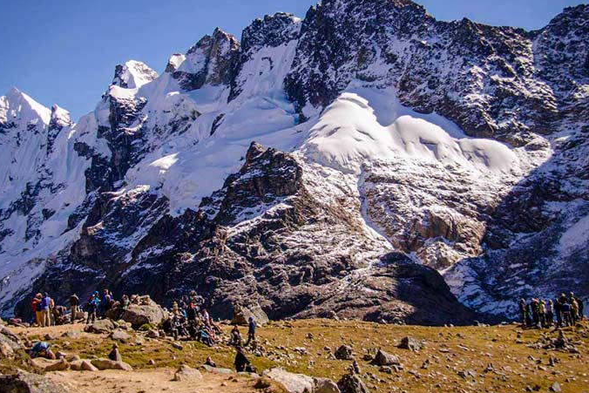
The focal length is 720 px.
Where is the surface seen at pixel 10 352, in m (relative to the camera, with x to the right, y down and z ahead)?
(-10.28, 5.65, 26.10)

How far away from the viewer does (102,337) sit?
38.0 m

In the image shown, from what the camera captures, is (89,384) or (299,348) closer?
(89,384)

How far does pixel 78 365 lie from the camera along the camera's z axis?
30461 millimetres

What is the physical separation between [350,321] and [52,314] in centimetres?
2884

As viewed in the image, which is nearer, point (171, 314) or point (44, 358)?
point (44, 358)

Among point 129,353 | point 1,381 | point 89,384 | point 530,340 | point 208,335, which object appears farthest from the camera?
point 530,340

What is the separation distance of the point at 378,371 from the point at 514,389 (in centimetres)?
774

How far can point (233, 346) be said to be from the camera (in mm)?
43297

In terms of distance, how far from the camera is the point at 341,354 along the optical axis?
151 feet

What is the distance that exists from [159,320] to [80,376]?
18.8 meters

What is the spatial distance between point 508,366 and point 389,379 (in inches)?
422

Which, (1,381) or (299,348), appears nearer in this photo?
(1,381)

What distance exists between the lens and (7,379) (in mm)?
22727

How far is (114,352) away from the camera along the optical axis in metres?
33.3

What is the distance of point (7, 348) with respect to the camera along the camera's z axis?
26181 millimetres

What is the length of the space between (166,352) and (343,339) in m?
20.1

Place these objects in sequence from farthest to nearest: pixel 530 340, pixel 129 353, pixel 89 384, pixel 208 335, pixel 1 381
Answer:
pixel 530 340
pixel 208 335
pixel 129 353
pixel 89 384
pixel 1 381

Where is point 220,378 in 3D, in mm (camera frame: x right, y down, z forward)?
(-3176, 7766, 30703)

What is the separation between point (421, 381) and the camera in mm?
40755

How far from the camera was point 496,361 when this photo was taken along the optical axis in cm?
4856

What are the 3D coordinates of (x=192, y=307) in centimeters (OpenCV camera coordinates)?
(-645, 703, 4569)

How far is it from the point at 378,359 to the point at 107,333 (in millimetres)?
16362
